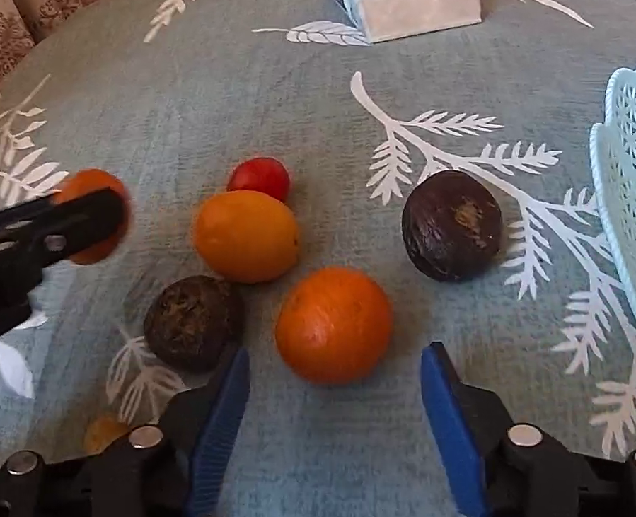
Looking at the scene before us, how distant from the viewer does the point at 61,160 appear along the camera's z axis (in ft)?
0.90

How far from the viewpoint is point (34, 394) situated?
0.542ft

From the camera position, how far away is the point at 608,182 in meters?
0.12

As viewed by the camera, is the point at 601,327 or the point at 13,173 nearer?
the point at 601,327

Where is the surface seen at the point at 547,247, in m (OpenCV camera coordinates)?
(0.093, -0.004, 0.160)

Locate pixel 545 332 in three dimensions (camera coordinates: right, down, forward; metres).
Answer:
(0.082, 0.027, 0.140)

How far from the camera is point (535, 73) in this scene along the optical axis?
0.23m

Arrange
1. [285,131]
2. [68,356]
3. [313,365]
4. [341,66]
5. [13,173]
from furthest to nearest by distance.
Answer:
[13,173], [341,66], [285,131], [68,356], [313,365]

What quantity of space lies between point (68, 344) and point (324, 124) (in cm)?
17.5

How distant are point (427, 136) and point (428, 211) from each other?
0.07 metres

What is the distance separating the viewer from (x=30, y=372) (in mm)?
173

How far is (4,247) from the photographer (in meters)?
0.09

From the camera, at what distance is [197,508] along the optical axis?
0.224 feet

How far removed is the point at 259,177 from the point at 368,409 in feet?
0.35

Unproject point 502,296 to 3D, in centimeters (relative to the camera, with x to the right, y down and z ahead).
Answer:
(6.9, 1.5, 15.2)

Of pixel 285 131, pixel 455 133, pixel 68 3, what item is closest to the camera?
pixel 455 133

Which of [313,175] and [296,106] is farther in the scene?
[296,106]

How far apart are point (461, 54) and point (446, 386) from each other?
0.23 metres

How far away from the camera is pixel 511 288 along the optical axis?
153 mm

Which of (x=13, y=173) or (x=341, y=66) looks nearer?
(x=341, y=66)

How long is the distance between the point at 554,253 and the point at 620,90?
7.4 cm

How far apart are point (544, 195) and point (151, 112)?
0.835 feet

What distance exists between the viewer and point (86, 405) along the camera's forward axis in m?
0.16
